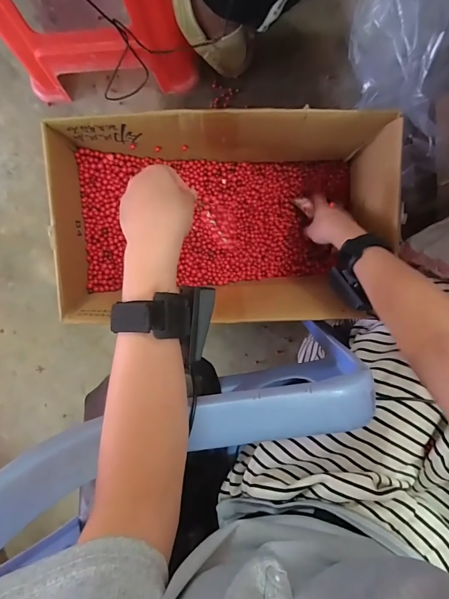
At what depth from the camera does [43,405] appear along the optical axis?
0.919 metres

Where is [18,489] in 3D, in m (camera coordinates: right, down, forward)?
(-0.151, 0.140, 0.248)

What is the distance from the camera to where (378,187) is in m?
0.461

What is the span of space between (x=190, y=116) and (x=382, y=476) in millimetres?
481

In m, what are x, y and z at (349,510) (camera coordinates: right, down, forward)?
(0.139, 0.234, 0.374)

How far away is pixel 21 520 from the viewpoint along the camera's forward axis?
0.252 meters

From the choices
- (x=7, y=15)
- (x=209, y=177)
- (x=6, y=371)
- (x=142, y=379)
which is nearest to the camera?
(x=142, y=379)

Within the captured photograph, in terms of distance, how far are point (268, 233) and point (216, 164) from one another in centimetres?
13.5

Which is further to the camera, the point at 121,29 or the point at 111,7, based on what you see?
the point at 111,7

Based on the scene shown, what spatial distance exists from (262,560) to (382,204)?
1.389 ft

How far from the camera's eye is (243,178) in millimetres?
534

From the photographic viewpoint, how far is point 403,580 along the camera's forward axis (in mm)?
184

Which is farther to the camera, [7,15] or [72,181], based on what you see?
[7,15]

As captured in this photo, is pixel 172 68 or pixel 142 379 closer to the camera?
pixel 142 379

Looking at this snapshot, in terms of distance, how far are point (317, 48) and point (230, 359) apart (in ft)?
2.605

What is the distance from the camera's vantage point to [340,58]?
2.687 ft

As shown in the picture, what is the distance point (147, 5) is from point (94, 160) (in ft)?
1.087

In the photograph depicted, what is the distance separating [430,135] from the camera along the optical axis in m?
0.704

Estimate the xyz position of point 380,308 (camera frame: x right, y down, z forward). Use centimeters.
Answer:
(16.5, 1.0, 35.6)

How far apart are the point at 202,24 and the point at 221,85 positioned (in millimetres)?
175

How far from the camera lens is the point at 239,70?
0.798 meters

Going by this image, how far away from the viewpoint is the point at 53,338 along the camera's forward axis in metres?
0.914

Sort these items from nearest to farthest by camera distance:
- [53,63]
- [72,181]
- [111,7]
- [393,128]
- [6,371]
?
[393,128] < [72,181] < [53,63] < [111,7] < [6,371]
